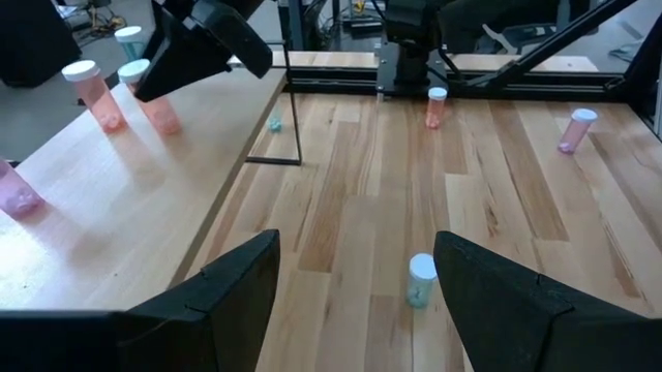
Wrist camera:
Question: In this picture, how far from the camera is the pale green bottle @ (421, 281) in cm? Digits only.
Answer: 29.3

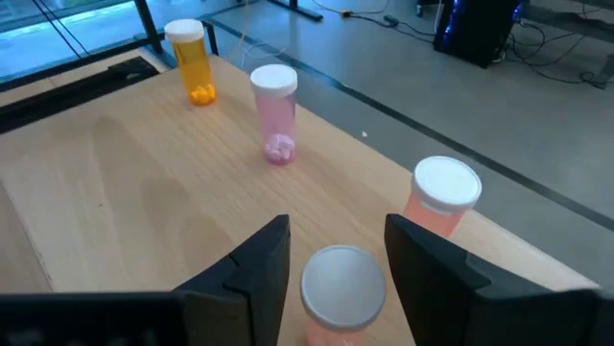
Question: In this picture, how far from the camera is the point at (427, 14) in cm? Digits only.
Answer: 293.4

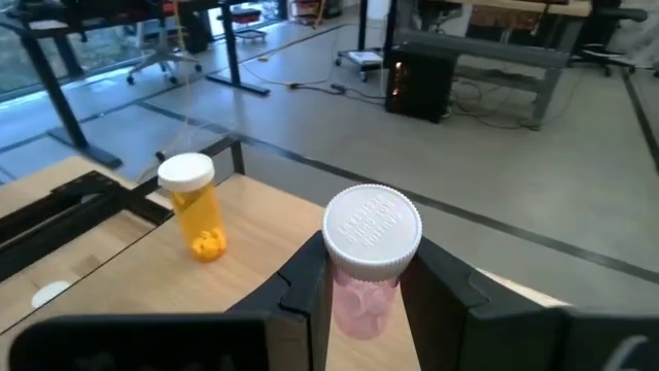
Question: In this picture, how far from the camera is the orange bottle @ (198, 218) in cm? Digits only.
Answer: 18.2

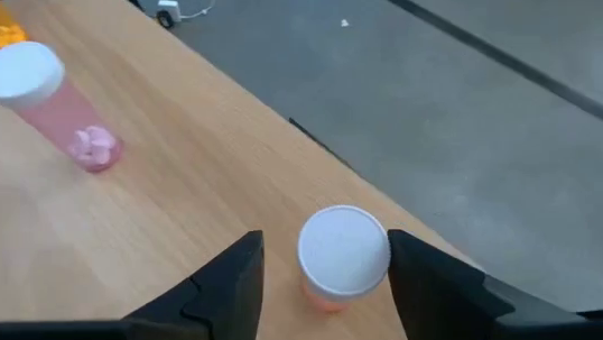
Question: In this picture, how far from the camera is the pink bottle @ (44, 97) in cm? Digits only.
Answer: 12.8

